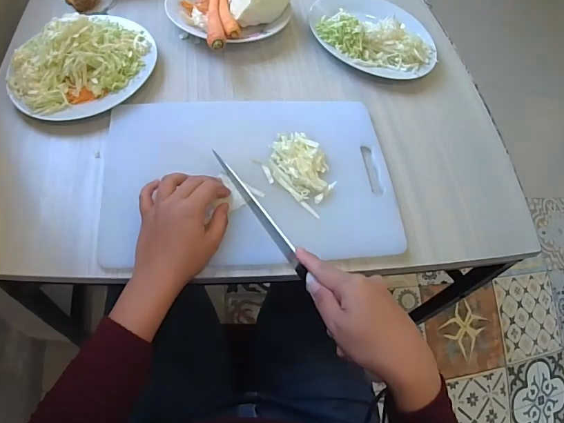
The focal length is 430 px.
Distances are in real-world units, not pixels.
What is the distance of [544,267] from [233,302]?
1.167 metres

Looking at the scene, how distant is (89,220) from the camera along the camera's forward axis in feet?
1.455

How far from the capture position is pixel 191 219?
16.04 inches

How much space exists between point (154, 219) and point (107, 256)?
0.236 feet

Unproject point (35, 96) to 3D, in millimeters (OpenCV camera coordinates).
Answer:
(-321, -154, 479)

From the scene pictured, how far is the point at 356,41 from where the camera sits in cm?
61.5

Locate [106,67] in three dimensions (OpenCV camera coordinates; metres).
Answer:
(-0.228, -0.194, 0.509)

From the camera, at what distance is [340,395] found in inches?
20.63

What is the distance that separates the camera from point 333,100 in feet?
1.944

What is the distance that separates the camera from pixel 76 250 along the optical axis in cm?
42.5

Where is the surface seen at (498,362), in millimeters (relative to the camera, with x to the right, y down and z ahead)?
(722, 475, 1182)

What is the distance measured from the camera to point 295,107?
56.9 centimetres

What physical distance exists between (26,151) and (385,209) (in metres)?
0.461

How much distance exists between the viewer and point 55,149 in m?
0.483

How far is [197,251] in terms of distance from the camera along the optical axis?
0.410 metres

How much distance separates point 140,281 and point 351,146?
31.4 centimetres
